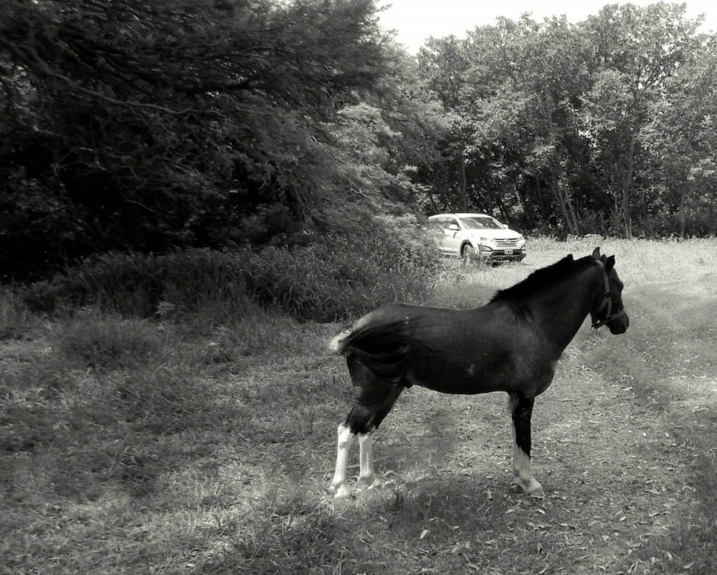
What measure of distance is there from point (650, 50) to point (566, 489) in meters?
27.8

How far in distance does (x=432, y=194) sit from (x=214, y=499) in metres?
34.7

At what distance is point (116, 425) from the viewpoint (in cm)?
577

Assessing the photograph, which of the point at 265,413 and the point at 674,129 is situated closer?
the point at 265,413

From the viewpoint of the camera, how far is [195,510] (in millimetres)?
4441

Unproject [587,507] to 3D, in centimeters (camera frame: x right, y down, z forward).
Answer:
(179, 172, 472)

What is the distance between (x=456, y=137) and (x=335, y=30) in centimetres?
2682

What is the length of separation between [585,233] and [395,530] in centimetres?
3020

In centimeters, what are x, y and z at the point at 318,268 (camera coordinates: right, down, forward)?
(-75, -37, 1131)

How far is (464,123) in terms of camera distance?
3117 centimetres

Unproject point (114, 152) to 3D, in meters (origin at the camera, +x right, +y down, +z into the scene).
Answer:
(-4.34, -2.41, 10.73)

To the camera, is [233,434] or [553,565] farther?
[233,434]

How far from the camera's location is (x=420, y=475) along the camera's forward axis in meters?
5.23

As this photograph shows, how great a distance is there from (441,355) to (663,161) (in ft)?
84.7

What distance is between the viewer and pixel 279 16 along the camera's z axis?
7.58 m

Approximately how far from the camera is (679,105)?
25125 millimetres

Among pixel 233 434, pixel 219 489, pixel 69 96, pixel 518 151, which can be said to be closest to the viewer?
pixel 219 489

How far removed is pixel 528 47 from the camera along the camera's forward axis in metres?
28.0

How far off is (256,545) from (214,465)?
1.61 metres

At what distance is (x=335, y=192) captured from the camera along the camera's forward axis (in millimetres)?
13633

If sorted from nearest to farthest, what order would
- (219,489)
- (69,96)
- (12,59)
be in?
(219,489) → (12,59) → (69,96)

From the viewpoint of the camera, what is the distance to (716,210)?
28.4 metres

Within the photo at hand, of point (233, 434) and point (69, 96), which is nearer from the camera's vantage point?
point (233, 434)
